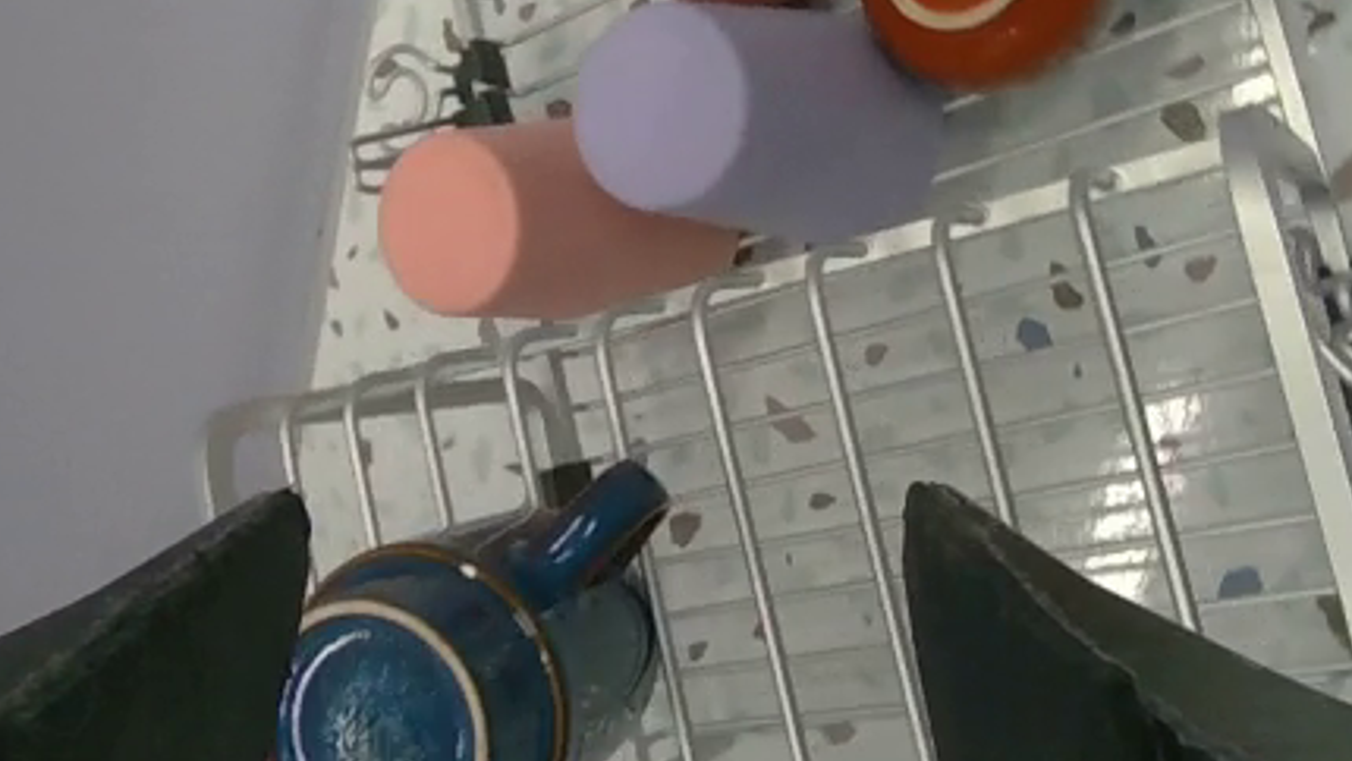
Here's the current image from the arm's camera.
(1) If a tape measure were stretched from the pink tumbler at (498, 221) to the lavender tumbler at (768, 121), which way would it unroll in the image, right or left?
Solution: Right
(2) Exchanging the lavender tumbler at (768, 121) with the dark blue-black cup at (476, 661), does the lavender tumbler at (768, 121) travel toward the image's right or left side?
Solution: Left
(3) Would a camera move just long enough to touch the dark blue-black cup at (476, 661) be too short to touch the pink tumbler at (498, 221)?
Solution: Yes
